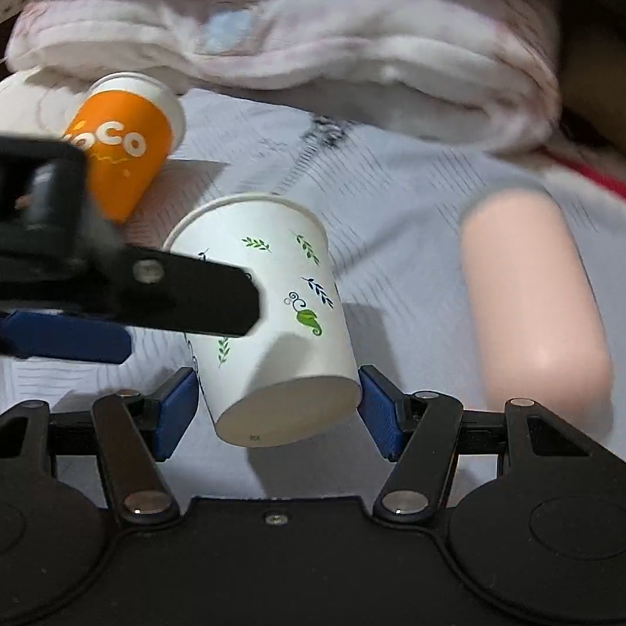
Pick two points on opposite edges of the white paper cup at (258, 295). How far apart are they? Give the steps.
Real size ≈ 8.8 cm
Edges: (233, 195), (296, 440)
Size in the image = sqrt((296 - 233)^2 + (440 - 195)^2) = 253 px
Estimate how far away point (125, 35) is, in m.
0.389
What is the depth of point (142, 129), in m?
0.304
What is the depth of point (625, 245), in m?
0.260
